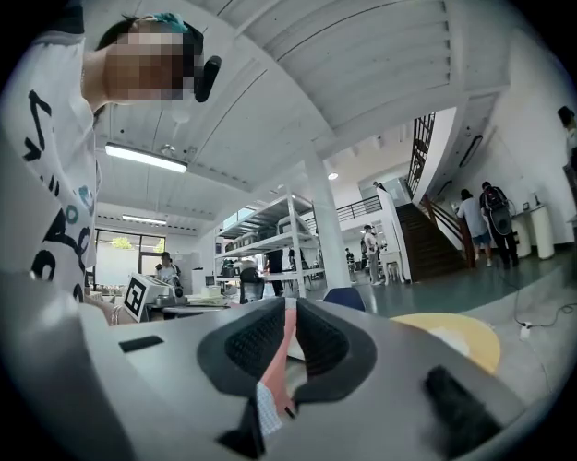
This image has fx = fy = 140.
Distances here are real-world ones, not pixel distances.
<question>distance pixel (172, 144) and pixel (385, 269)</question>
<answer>Roughly 15.8 feet in a straight line.</answer>
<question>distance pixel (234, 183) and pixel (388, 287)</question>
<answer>Roughly 13.1 feet in a straight line.</answer>
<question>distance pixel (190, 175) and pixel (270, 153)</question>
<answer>Roughly 4.7 feet in a straight line.</answer>
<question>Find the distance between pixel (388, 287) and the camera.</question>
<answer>The depth is 8.5 feet.</answer>
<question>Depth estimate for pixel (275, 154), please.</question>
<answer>Roughly 7.1 feet from the viewpoint.</answer>
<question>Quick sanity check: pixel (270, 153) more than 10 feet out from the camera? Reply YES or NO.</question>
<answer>NO</answer>
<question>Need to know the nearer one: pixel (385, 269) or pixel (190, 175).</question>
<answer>It's pixel (190, 175).</answer>
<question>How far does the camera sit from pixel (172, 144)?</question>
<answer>Looks like 4.8 feet.</answer>
